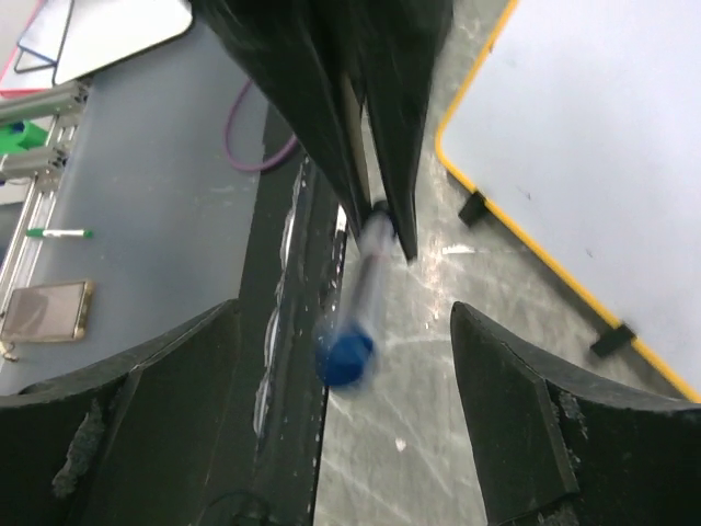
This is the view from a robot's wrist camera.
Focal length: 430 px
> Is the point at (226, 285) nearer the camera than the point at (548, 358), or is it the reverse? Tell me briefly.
The point at (548, 358), it seems.
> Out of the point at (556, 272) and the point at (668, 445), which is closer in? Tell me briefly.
The closer one is the point at (668, 445).
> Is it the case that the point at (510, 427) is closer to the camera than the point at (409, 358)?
yes
